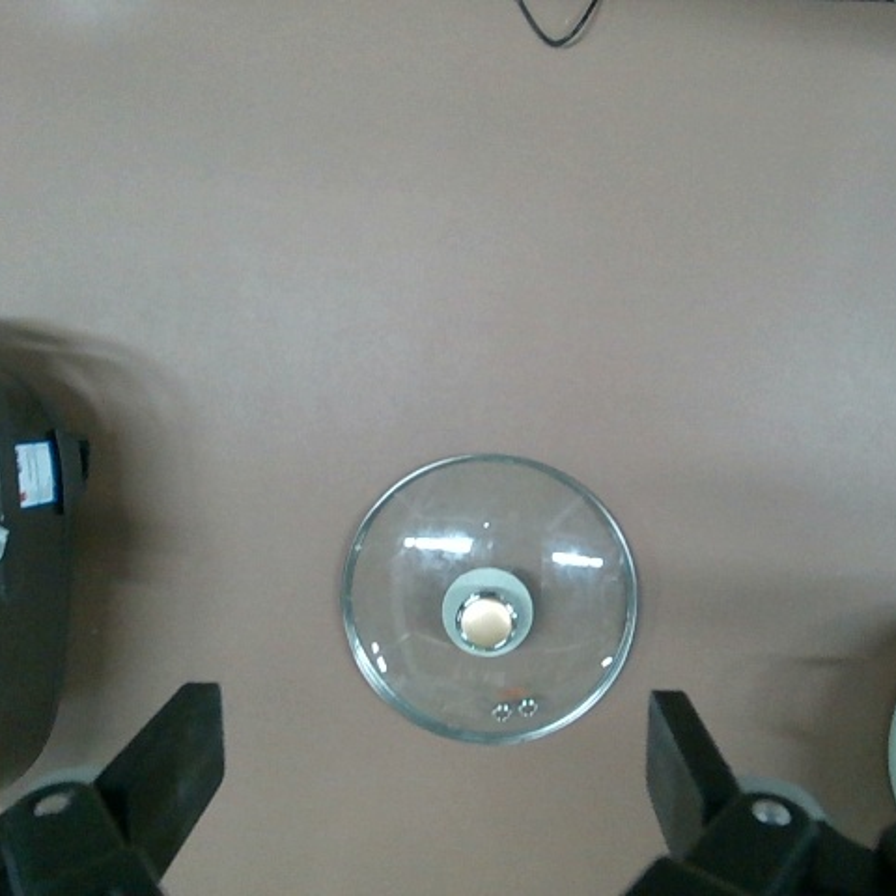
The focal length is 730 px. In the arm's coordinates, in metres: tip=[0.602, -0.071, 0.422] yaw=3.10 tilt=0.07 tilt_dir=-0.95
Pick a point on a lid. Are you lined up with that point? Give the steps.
Lid: at (490, 583)
Going straight down, the gripper lands at: (493, 515)
Error right in the image ≈ -0.002 m
Error up in the image ≈ -0.047 m
Image right, in the arm's axes = (cos(yaw), sin(yaw)) = (cos(3.10), sin(3.10)) = (-0.999, 0.042)
Image up, in the arm's axes = (-sin(yaw), cos(yaw)) = (-0.042, -0.999)
Move = error right × image right + error up × image up = -0.002 × (-0.999, 0.042) + (-0.047) × (-0.042, -0.999) = (0.004, 0.047) m
New position = tip + move = (0.602, -0.071) + (0.004, 0.047) = (0.606, -0.024) m
Length of the move = √(0.004² + 0.047²) = 0.047 m
Lined up (within 0.02 m)? 0.047 ≥ 0.02, so no
